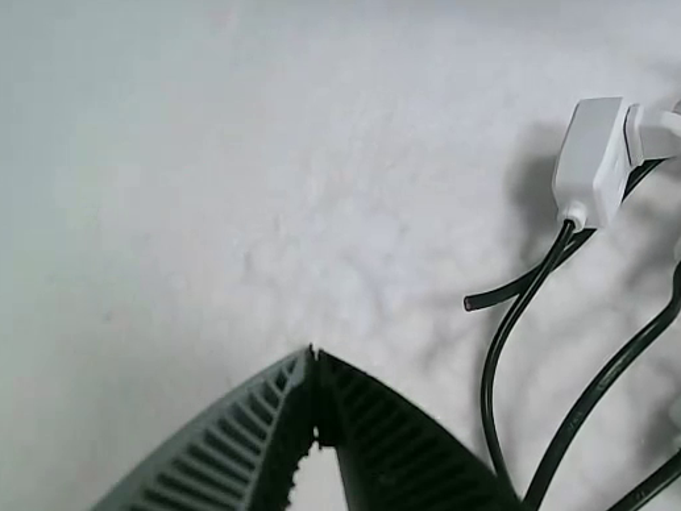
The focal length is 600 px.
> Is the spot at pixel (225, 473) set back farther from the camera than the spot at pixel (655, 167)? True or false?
False
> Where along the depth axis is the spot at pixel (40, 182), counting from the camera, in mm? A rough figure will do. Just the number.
259
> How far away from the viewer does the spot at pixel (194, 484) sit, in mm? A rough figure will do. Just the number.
89
